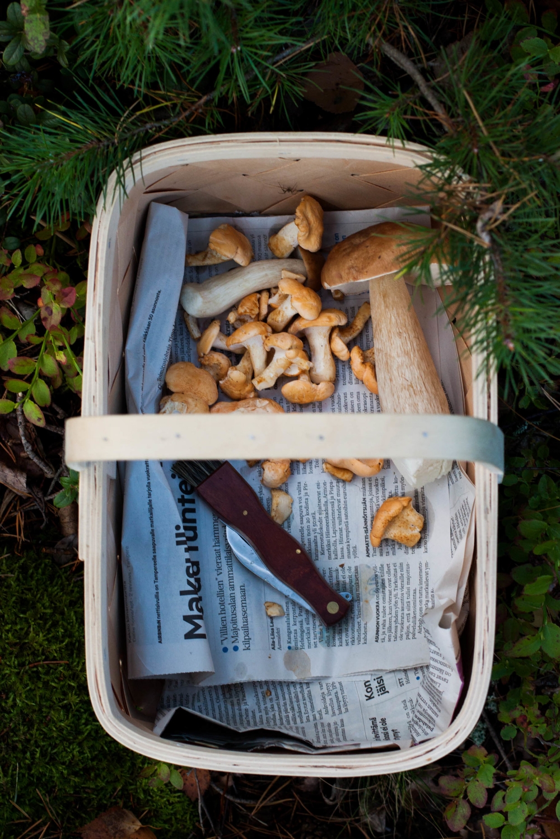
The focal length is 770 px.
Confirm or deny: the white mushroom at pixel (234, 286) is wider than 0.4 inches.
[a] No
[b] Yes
b

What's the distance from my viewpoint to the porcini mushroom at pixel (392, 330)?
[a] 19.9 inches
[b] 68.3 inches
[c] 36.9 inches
a

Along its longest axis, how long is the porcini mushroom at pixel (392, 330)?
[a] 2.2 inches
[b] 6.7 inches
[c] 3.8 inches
b

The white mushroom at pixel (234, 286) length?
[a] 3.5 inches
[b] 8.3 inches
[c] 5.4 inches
a

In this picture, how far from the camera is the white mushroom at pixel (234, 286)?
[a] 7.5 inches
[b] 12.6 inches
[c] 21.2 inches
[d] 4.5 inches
c

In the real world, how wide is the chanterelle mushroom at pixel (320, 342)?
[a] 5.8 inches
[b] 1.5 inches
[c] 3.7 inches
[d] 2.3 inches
b

